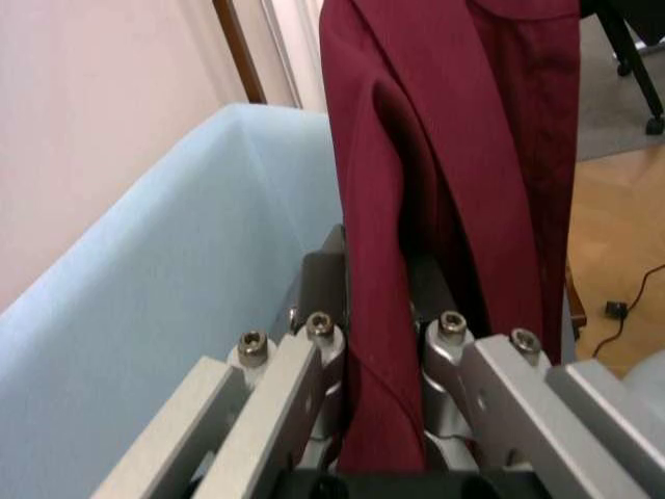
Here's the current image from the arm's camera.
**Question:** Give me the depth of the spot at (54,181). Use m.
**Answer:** It's about 0.613m away.

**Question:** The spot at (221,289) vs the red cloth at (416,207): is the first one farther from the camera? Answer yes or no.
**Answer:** Yes.

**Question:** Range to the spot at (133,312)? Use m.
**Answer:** Looks like 0.554m.

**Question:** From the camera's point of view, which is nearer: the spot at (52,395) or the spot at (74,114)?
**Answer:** The spot at (52,395) is nearer.

